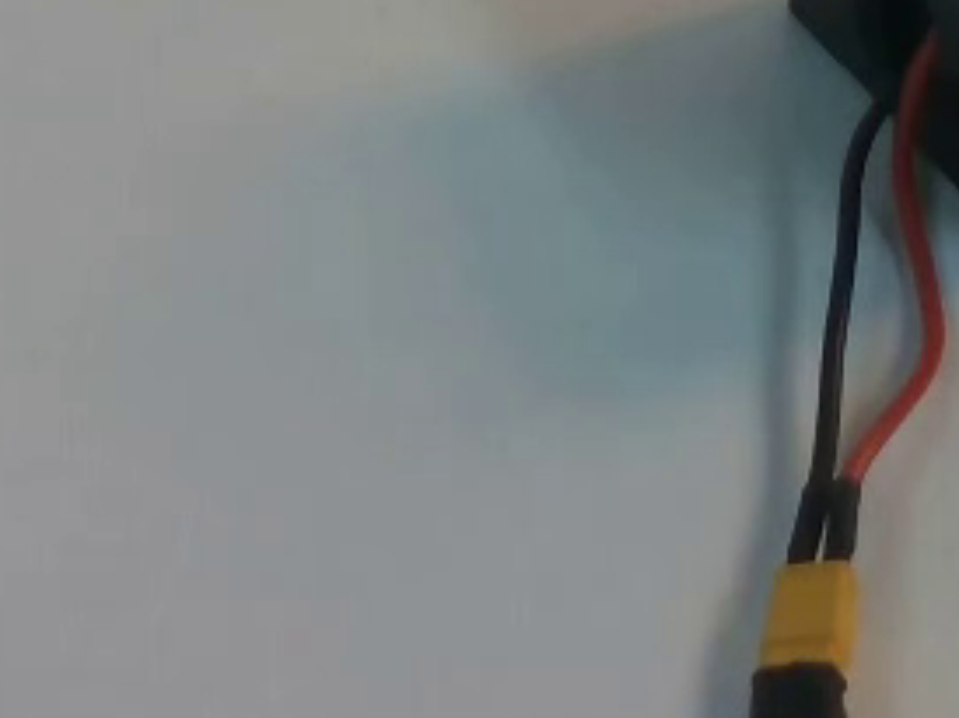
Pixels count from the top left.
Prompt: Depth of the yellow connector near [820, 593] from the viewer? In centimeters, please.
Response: ~25.7 centimeters

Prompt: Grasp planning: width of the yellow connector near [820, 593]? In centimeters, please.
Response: ~1.0 centimeters

